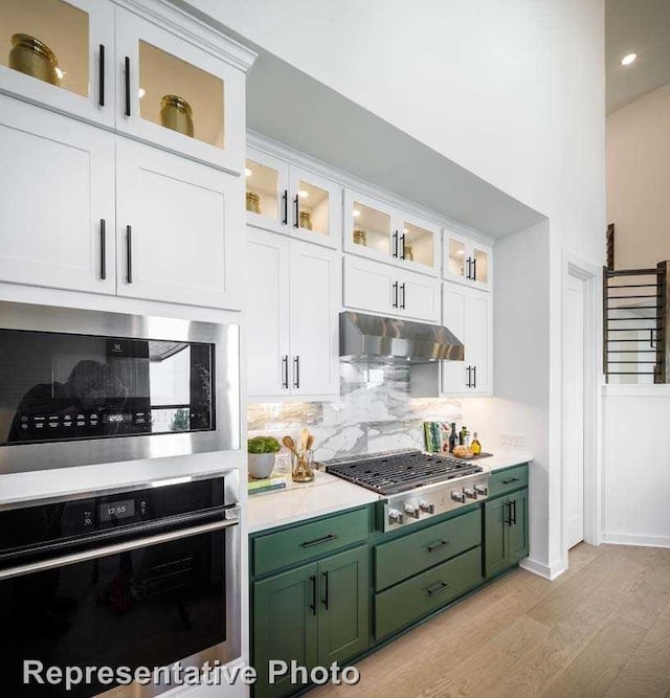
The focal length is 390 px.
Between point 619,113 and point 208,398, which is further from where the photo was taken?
point 619,113

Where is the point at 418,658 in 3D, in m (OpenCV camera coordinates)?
(0.44, 1.65, 2.10)

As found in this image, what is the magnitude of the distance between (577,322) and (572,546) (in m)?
2.01

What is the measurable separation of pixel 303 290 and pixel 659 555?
3756 millimetres

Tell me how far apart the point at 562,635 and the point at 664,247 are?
14.8ft

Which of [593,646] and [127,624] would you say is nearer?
[127,624]

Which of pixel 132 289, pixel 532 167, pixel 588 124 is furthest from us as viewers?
pixel 588 124

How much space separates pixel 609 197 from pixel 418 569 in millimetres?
5443

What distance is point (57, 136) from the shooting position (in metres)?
1.17

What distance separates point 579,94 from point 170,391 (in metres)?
4.06

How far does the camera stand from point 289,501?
193cm

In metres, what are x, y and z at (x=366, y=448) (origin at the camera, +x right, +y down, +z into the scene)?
(0.24, 0.74, 2.92)

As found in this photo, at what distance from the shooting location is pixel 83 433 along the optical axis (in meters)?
1.21

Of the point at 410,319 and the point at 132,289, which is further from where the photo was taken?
the point at 410,319

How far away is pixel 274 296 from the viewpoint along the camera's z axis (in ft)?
6.86

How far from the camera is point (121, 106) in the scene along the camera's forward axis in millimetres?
1271

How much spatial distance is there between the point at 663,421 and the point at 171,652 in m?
4.13

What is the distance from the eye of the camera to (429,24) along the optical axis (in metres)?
2.18

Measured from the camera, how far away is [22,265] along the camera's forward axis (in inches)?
43.4

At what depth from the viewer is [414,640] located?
7.34 feet

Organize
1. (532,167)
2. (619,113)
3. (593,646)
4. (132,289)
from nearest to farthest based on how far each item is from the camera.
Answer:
(132,289)
(593,646)
(532,167)
(619,113)

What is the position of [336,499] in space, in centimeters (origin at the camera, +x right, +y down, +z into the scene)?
(1, 75, 197)

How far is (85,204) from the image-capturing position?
121 cm
